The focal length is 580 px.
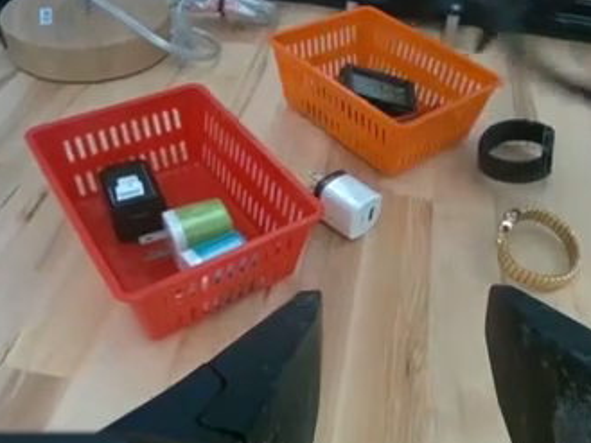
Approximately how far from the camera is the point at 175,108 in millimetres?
394

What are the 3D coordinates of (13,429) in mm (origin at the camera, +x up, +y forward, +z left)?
(-96, 284, 129)

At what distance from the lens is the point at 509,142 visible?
45.1 centimetres

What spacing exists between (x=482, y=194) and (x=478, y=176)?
0.020m

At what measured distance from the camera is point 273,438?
0.068 metres

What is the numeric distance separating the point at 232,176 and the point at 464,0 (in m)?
0.368

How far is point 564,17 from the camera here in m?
0.592

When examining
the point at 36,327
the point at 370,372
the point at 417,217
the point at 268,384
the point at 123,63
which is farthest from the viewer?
the point at 123,63

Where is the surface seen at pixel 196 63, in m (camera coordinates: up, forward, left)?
(0.141, 0.528, 0.087)

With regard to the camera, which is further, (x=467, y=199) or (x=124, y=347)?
(x=467, y=199)

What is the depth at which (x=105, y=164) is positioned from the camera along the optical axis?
38.7 centimetres

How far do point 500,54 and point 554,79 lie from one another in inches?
2.45

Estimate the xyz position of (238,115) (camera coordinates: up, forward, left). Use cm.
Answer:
(8.5, 47.1, 4.5)

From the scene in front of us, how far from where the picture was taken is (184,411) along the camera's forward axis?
0.063 metres

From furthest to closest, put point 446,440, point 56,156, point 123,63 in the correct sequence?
point 123,63 → point 56,156 → point 446,440

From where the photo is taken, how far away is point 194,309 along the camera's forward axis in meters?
0.311

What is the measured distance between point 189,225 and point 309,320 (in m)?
0.250

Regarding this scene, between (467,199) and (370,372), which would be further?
(467,199)

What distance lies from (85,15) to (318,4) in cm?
24.2

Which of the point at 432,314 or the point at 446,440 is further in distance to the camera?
the point at 432,314

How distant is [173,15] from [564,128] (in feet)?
1.188

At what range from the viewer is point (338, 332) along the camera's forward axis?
0.322 meters

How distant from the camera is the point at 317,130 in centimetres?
46.0
